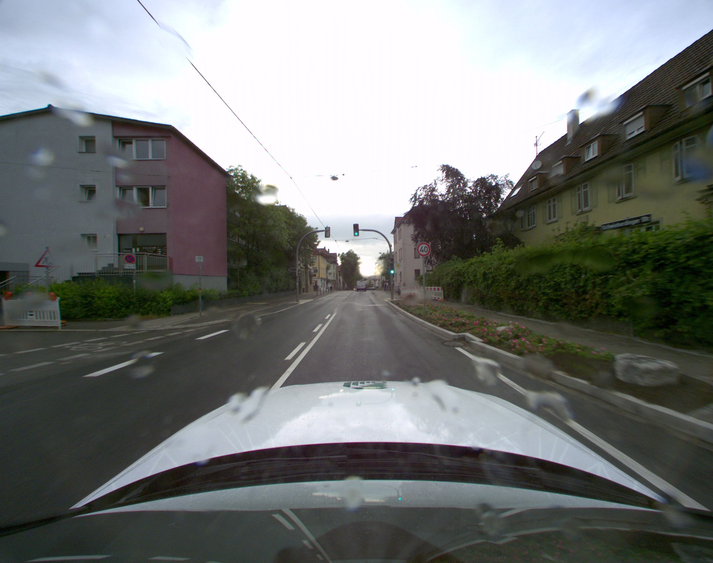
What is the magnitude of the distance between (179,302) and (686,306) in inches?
719

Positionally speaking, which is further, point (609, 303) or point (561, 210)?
point (561, 210)

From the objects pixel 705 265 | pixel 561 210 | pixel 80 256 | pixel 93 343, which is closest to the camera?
pixel 705 265

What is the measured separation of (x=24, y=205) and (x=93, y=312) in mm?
9256

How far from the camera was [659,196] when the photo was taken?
12.0 meters

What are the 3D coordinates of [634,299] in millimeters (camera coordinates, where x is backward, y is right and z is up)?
(-5673, 5803, -405)

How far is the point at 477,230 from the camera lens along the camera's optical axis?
19046 millimetres

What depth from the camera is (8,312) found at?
978 cm

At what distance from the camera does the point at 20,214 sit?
1460 cm

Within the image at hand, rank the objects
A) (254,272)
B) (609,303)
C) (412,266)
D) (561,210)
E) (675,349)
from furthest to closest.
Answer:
(412,266), (254,272), (561,210), (609,303), (675,349)

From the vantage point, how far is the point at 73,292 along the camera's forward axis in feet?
37.5

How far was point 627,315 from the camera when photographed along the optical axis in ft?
20.8

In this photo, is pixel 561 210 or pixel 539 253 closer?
pixel 539 253

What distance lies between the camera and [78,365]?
5.35 m

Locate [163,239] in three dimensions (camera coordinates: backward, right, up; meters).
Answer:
(-15.04, -11.18, 2.24)

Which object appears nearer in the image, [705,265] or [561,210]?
[705,265]

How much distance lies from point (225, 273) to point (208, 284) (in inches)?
96.8

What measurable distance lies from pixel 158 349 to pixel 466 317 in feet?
28.3

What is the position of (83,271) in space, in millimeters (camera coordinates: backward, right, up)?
(-14619, -15215, 477)

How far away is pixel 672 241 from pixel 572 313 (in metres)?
3.35

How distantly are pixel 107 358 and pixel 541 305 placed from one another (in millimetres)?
12295

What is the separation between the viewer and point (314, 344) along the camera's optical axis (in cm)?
668

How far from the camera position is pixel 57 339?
7.96 metres
